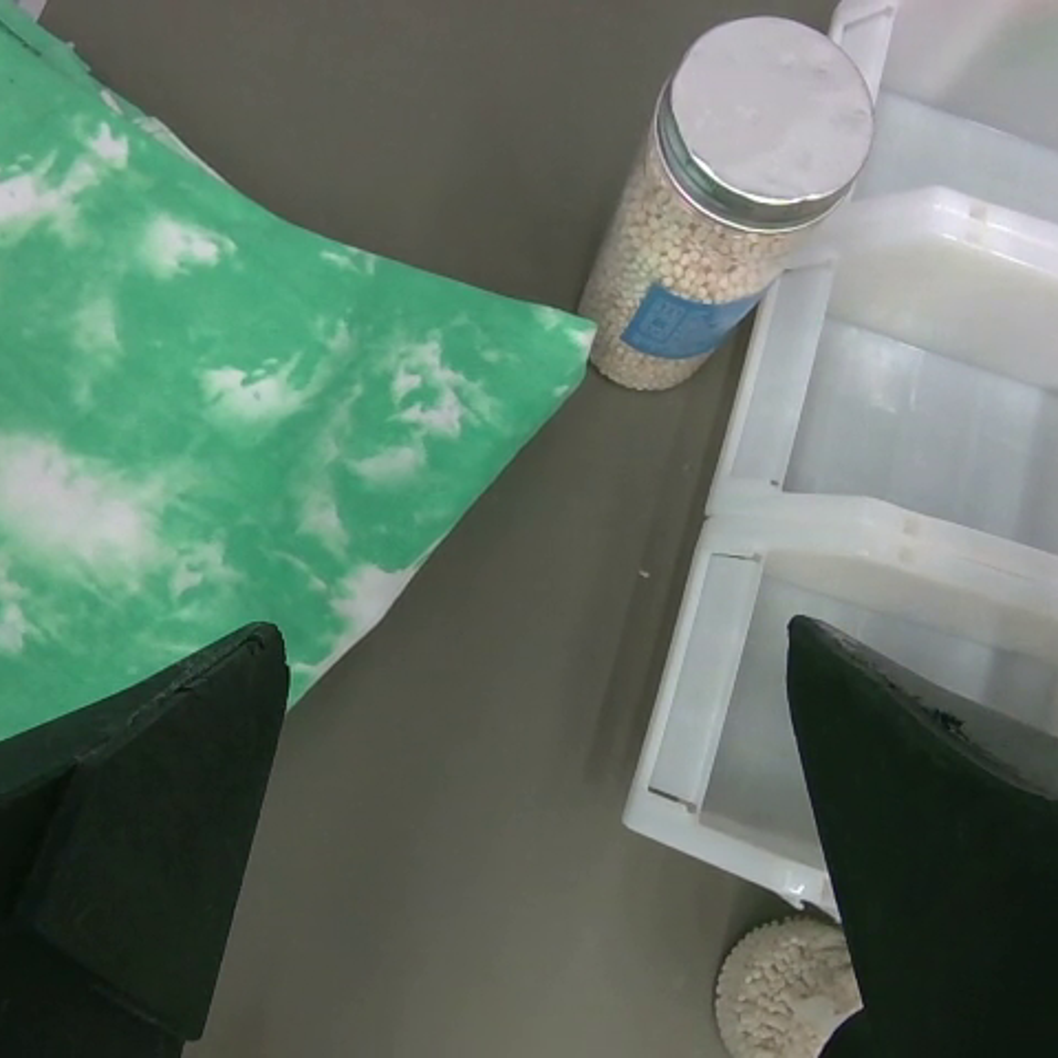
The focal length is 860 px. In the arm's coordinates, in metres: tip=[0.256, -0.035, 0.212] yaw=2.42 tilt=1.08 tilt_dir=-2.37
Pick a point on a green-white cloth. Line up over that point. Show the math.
Green-white cloth: at (131, 417)
Going straight down, the gripper lands at: (470, 679)
Offset right in the image ≈ -0.127 m
Offset up in the image ≈ 0.093 m
Image right, in the arm's axes = (cos(yaw), sin(yaw)) = (cos(2.42), sin(2.42)) = (-0.751, 0.661)
Image up, in the arm's axes = (-sin(yaw), cos(yaw)) = (-0.661, -0.751)
Move = offset right × image right + offset up × image up = -0.127 × (-0.751, 0.661) + 0.093 × (-0.661, -0.751) = (0.034, -0.154) m
New position = tip + move = (0.256, -0.035) + (0.034, -0.154) = (0.290, -0.189) m
Length of the move = √(0.034² + (-0.154)²) = 0.158 m
Already lined up (within 0.02 m)? 0.158 ≥ 0.02, so no
